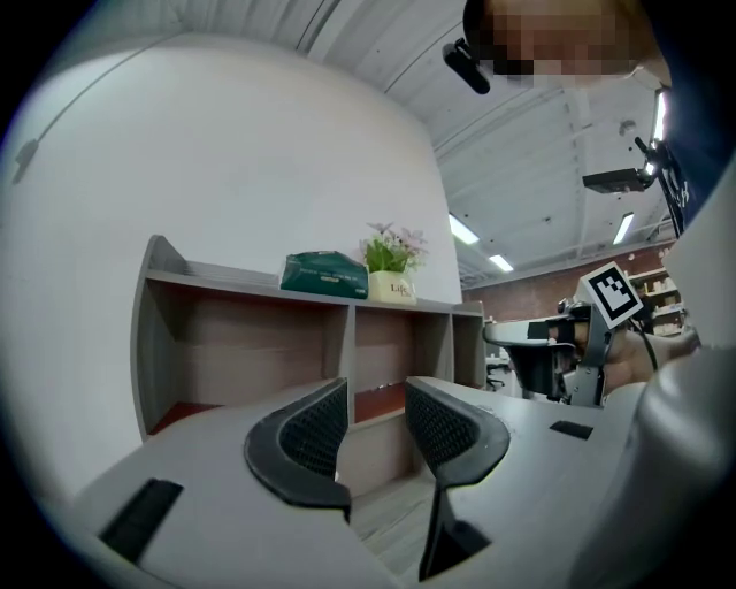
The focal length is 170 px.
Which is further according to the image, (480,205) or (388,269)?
(480,205)

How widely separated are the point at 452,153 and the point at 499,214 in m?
1.339

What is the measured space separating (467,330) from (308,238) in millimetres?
646

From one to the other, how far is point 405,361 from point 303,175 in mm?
618

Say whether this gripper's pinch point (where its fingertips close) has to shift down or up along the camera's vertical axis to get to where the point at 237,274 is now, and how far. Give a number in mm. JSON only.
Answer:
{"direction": "up", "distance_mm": 90}

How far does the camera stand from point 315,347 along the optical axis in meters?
0.361

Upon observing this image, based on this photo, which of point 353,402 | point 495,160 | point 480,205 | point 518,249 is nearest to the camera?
point 353,402

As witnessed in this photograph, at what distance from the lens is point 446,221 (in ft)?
2.710

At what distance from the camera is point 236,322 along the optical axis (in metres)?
0.276

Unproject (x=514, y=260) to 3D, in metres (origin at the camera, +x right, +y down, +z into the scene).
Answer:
(3.348, -0.762, 3.344)

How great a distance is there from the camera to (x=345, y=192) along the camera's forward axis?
476 mm

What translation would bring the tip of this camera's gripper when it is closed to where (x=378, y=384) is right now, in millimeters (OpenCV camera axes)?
(13, 198, 332)

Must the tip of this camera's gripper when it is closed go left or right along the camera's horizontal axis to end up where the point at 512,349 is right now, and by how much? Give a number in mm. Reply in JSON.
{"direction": "right", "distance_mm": 158}

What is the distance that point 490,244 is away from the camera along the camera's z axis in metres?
2.887

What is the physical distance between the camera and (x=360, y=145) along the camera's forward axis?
0.560m

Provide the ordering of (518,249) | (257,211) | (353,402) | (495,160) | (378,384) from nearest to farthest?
(353,402)
(257,211)
(378,384)
(495,160)
(518,249)

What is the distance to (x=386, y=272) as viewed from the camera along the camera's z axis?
0.382 m

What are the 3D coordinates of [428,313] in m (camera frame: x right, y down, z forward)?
(0.146, 0.052, 0.428)

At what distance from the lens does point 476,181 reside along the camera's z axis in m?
1.628

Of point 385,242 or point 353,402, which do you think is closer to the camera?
point 353,402

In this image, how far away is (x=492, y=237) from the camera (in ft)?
8.750

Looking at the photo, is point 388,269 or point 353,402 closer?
point 353,402

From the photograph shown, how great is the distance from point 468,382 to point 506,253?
374.1 cm

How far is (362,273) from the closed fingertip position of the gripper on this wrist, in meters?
0.246

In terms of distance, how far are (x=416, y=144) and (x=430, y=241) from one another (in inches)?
28.09

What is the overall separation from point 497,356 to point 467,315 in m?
2.033

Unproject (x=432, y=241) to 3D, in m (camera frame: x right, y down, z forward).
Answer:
(0.264, -0.224, 0.703)
